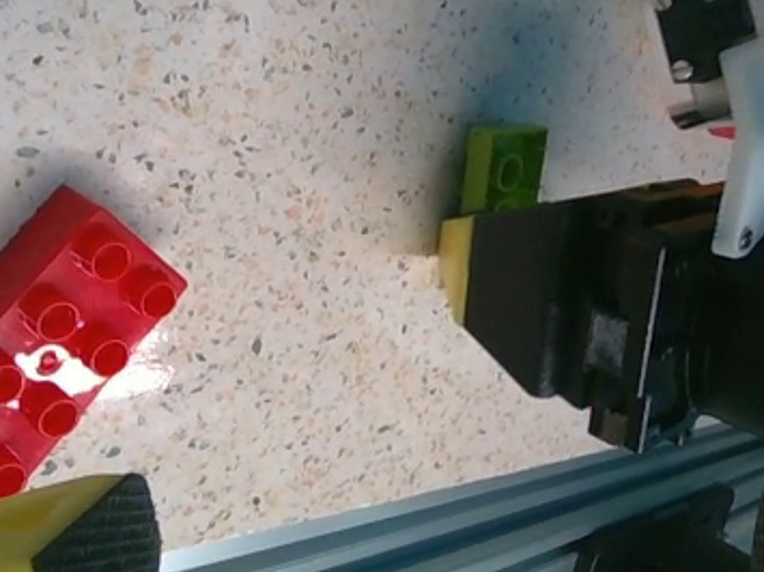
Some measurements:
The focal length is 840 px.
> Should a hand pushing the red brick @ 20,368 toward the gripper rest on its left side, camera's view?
yes
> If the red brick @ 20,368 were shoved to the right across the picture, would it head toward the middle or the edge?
the middle
